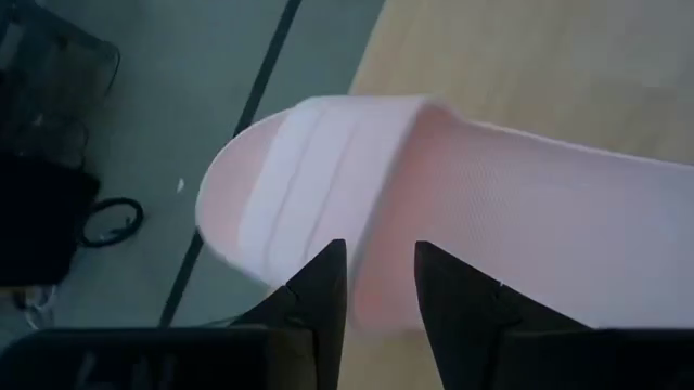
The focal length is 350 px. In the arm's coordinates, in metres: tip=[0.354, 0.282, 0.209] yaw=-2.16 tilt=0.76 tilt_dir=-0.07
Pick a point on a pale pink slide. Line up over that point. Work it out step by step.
Pale pink slide: at (372, 171)
Where the gripper would land: (427, 273)
Offset right in the image: about -0.006 m
Offset up in the image: about 0.034 m
Image right, in the arm's axes = (cos(yaw), sin(yaw)) = (cos(-2.16), sin(-2.16)) = (-0.556, -0.831)
Image up, in the arm's axes = (-sin(yaw), cos(yaw)) = (0.831, -0.556)
Move = offset right * image right + offset up * image up = -0.006 * (-0.556, -0.831) + 0.034 * (0.831, -0.556) = (0.032, -0.014) m
Goal = tip + move = (0.354, 0.282) + (0.032, -0.014) = (0.386, 0.268) m
Distance to move = sqrt(0.032^2 + (-0.014)^2) = 0.035 m
Lined up before moving (within 0.02 m)? 0.035 >= 0.02, so no
